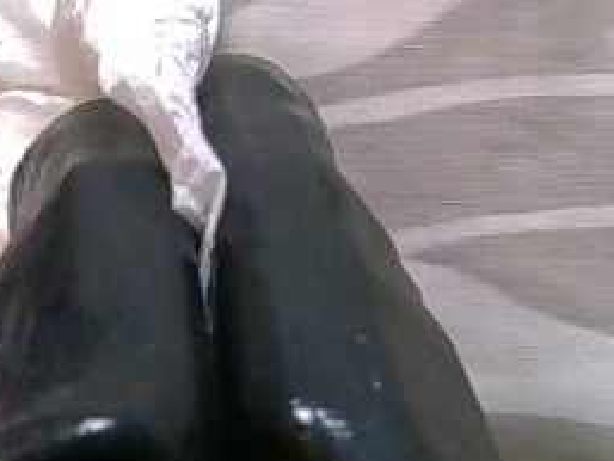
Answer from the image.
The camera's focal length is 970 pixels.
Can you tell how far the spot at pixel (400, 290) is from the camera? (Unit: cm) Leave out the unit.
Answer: 9.4
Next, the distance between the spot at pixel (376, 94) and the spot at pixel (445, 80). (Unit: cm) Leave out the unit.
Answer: 0.8
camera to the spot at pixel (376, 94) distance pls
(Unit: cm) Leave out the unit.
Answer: 11.4
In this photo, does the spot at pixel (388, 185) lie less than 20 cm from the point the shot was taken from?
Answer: yes
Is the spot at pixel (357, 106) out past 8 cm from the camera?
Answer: yes
